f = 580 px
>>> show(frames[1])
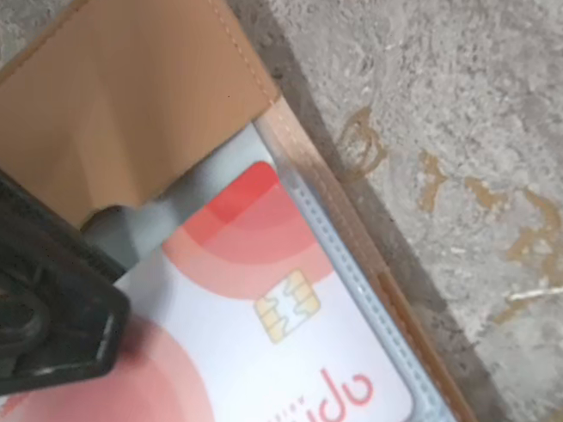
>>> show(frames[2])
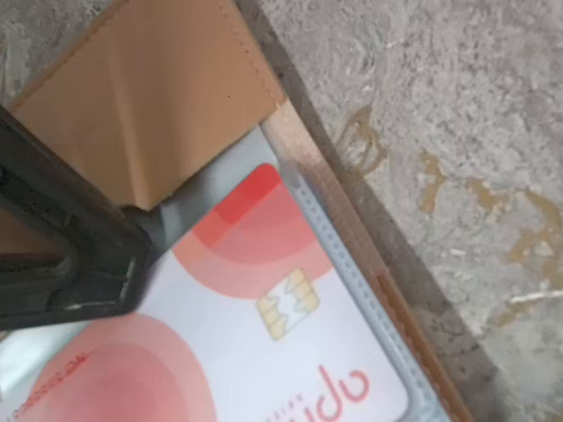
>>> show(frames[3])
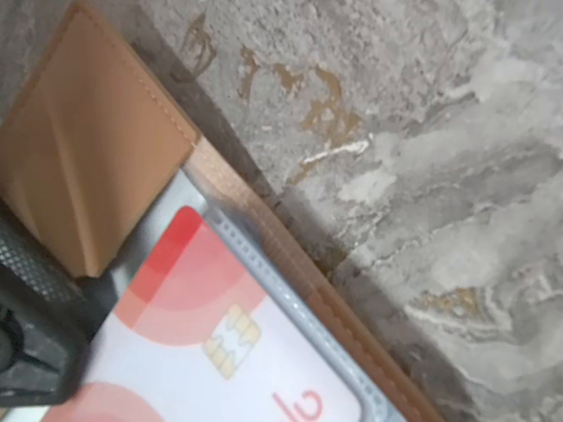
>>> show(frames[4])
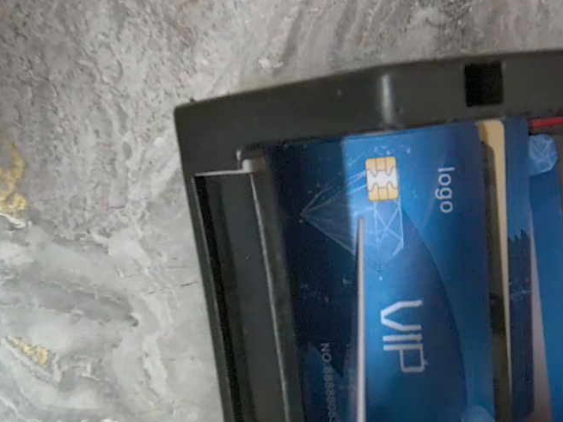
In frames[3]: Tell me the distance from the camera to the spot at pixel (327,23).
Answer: 12.8cm
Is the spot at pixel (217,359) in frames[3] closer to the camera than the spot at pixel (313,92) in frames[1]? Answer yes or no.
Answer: yes
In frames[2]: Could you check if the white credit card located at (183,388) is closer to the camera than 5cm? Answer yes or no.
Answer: no
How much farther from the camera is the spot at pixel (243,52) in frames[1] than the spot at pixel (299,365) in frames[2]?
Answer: 3.8cm
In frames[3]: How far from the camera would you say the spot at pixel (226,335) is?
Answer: 10.6cm
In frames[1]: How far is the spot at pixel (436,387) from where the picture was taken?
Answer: 9.2cm
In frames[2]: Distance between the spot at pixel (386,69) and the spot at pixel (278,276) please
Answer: 5.0cm
